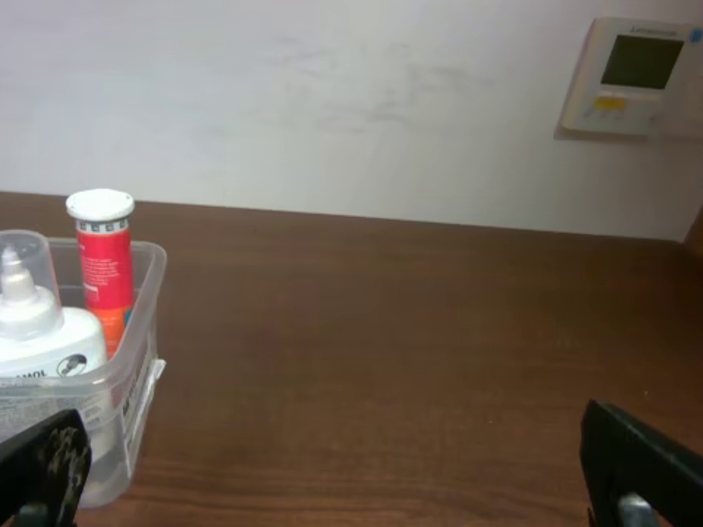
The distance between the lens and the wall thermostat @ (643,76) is 57 cm.
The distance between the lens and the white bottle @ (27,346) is 20 cm.
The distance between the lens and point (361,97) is 56 cm.
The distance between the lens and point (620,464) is 8 cm.
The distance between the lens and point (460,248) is 59 cm.
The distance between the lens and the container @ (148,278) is 27 cm.
